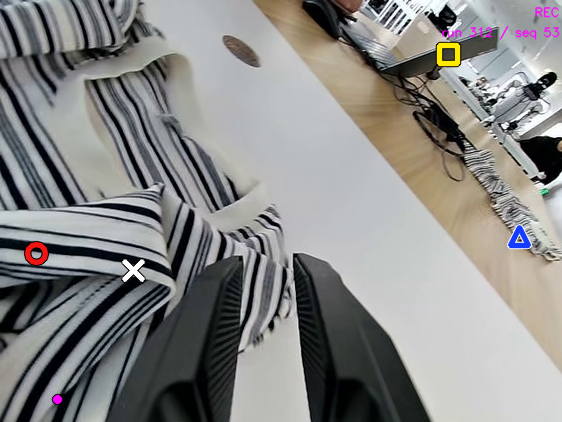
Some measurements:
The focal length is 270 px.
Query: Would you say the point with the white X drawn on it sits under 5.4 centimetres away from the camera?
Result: no
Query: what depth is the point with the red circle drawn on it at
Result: about 8.5 centimetres
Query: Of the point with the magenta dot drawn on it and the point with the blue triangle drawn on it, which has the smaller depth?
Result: the point with the magenta dot drawn on it
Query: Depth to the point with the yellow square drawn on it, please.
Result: about 60.4 centimetres
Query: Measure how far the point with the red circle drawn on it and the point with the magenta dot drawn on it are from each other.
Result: about 4.7 centimetres
